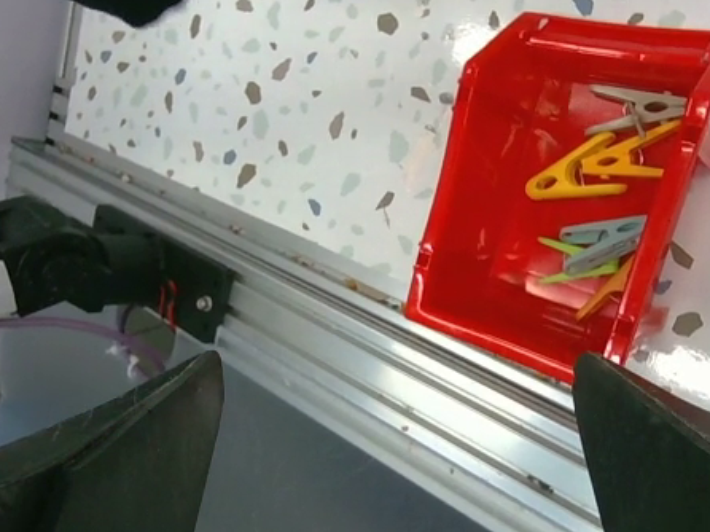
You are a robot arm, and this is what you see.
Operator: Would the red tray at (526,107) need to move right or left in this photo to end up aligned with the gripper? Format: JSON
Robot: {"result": "left"}
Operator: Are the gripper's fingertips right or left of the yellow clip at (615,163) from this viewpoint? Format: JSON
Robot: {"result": "left"}
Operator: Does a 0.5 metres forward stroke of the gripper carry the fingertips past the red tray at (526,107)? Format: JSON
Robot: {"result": true}
